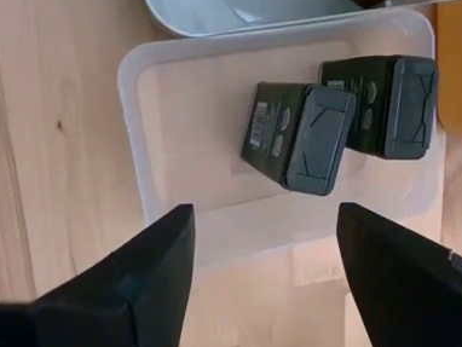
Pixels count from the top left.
| the dark green box at <302, 114> real width | 54 millimeters |
